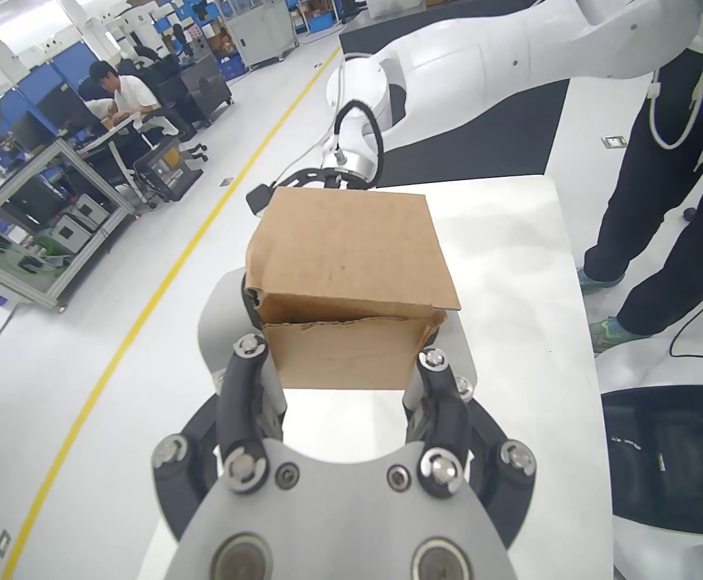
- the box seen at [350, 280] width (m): 0.079
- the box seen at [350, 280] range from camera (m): 0.103
